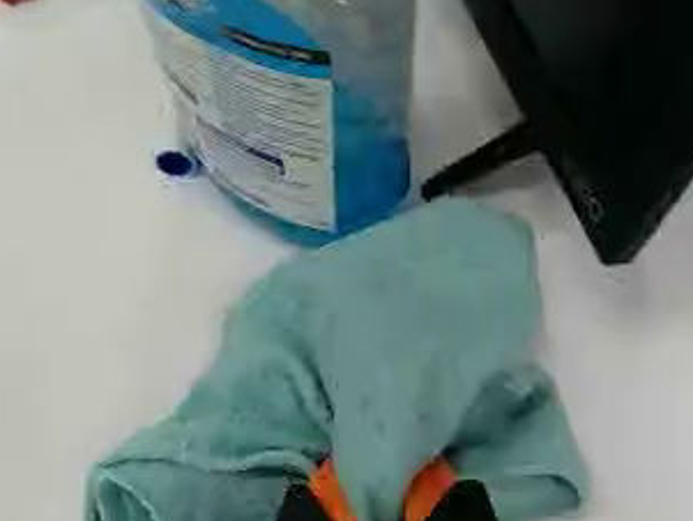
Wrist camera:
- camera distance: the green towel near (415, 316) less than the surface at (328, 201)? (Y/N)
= Y.
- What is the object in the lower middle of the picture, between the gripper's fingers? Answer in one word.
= Towel
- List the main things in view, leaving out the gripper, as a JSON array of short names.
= ["green towel", "clear container of blue liquid with a label", "black object with a leg", "white table"]
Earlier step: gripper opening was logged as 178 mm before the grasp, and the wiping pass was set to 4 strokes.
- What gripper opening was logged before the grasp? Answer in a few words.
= 178 mm
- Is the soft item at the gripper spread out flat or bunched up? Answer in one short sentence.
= It is bunched up where the gripper holds it.
